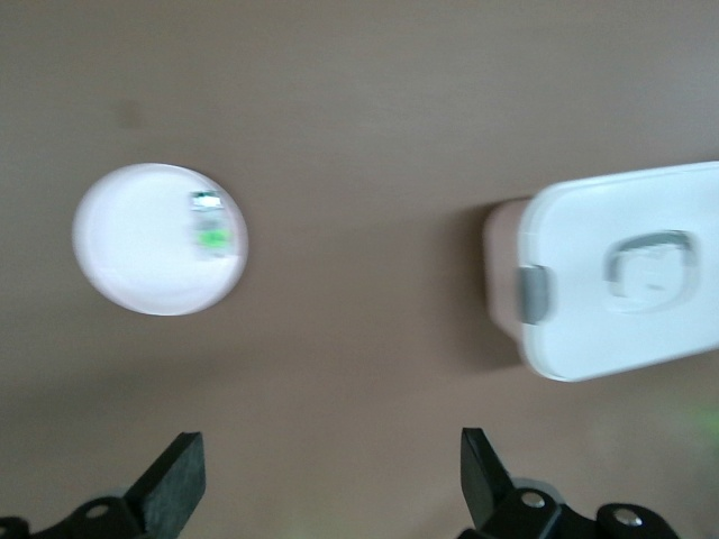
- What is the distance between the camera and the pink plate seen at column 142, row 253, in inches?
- approx. 21 inches
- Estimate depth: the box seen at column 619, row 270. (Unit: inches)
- approx. 20 inches
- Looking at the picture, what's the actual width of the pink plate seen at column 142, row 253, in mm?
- approx. 206 millimetres
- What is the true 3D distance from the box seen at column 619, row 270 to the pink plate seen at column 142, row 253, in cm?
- approx. 57 centimetres
